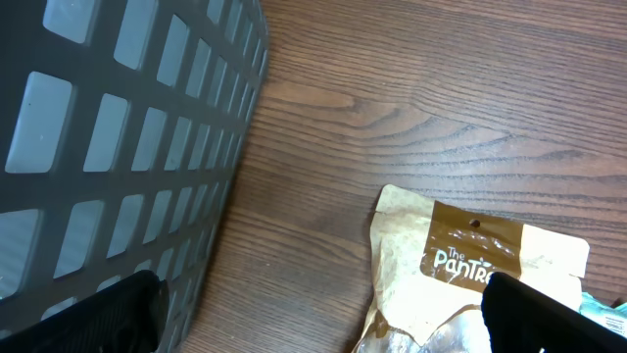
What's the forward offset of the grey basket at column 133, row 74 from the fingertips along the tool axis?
Approximately 4.8 cm
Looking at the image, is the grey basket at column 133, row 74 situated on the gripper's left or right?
Left
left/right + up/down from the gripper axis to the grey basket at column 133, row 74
Left 6.4 cm, up 5.6 cm
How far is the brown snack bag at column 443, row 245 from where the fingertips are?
Approximately 17.7 cm
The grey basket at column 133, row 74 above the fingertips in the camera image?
Yes
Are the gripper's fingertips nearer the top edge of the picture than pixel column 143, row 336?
Yes
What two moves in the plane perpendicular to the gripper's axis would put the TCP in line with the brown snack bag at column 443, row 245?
Right 9.8 cm, down 8.1 cm
